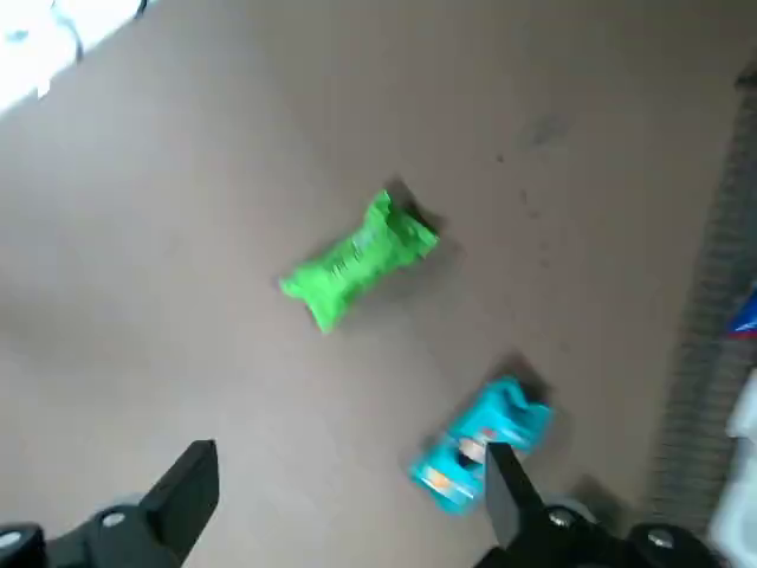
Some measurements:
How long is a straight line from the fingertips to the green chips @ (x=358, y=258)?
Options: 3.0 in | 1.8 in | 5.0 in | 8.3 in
8.3 in

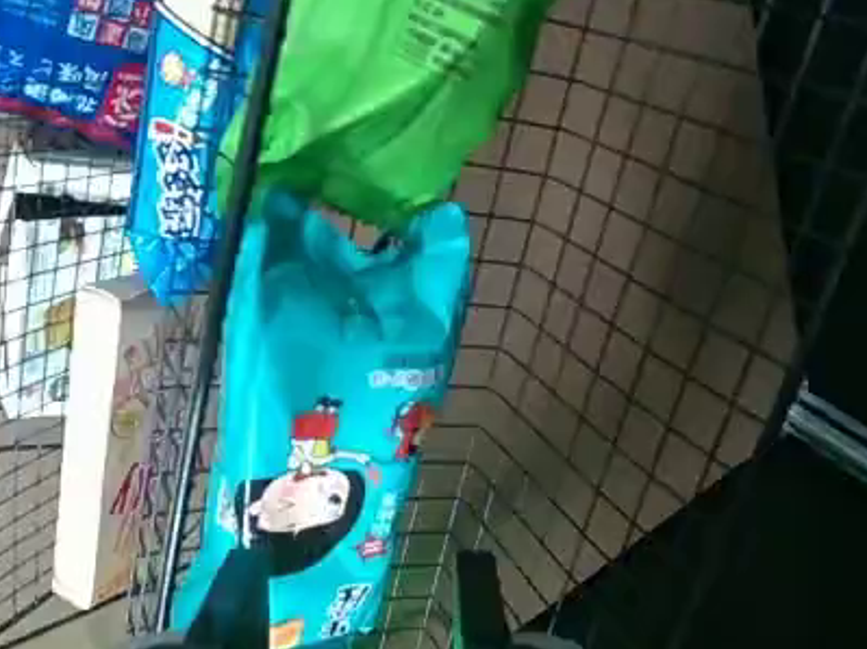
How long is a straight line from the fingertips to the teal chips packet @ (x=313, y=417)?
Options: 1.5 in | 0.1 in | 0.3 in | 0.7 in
1.5 in

